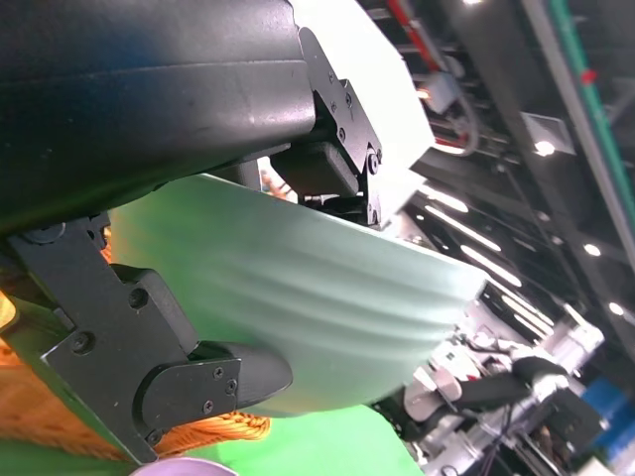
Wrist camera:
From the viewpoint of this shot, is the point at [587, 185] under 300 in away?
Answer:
Yes
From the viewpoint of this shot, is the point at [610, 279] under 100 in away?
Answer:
No
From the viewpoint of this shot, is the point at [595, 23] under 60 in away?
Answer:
No
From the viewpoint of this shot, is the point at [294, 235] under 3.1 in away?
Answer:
No
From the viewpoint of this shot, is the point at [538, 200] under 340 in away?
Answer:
Yes
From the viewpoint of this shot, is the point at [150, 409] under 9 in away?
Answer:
Yes
